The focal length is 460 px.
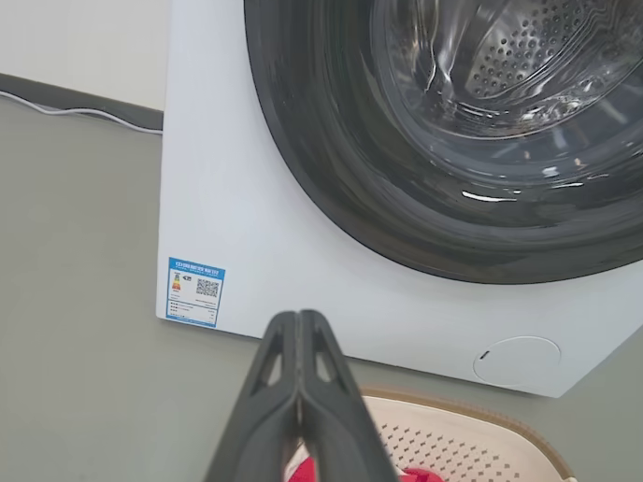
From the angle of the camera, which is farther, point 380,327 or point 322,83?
point 380,327

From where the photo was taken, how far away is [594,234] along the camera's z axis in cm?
45.6

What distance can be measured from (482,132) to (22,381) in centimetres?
55.7

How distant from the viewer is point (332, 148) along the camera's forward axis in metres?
0.424

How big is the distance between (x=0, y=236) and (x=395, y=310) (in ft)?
1.911

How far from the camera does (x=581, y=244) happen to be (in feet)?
1.521

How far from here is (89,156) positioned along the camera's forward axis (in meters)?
0.904

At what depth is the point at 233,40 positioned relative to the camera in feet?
1.299

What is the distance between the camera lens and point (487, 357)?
2.005 ft

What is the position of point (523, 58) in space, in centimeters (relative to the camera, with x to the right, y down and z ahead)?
(17.5, -15.8, 41.6)

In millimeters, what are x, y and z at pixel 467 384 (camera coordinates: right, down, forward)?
(219, 215, 670)

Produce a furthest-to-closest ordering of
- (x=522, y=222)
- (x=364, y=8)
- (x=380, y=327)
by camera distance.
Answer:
(x=380, y=327) > (x=522, y=222) > (x=364, y=8)

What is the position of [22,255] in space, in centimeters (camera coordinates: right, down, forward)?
(-43.1, 2.0, 63.7)

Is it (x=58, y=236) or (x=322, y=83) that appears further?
(x=58, y=236)

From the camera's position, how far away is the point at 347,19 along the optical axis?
0.369 m

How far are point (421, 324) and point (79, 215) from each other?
0.575 meters

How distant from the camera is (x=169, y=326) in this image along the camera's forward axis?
0.610 metres

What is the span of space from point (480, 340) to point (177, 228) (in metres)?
0.405

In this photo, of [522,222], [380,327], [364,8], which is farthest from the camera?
[380,327]

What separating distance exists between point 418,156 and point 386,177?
0.035 metres

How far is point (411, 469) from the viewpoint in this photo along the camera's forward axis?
50.1 cm

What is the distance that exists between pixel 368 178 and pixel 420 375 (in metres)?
0.352

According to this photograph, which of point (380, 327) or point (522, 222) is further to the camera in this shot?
point (380, 327)
